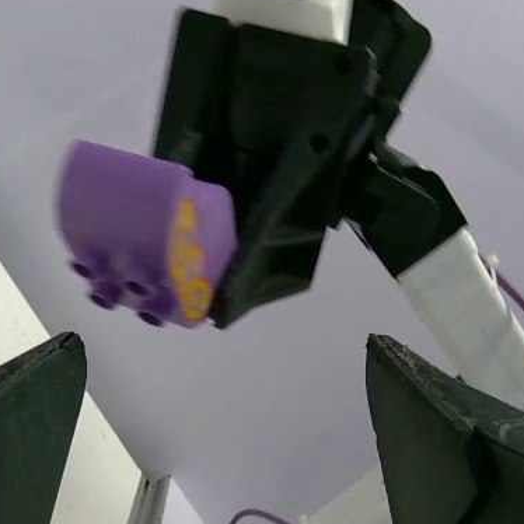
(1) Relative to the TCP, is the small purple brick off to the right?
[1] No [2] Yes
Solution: [1] No
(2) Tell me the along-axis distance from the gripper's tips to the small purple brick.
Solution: 1.6 cm.
